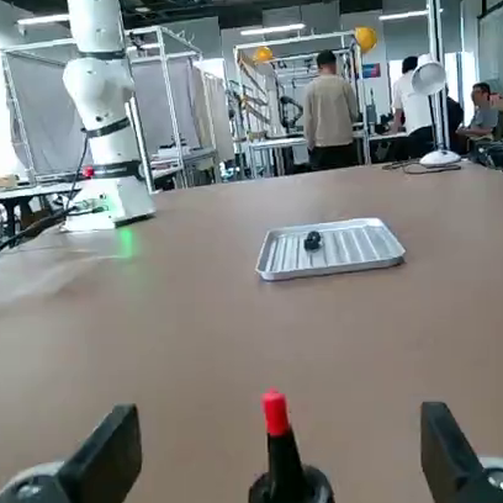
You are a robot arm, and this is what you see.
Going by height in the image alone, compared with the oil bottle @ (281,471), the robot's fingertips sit higher.
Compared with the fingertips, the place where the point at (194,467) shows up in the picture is lower.
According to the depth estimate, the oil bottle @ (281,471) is 12.0 centimeters from the camera.
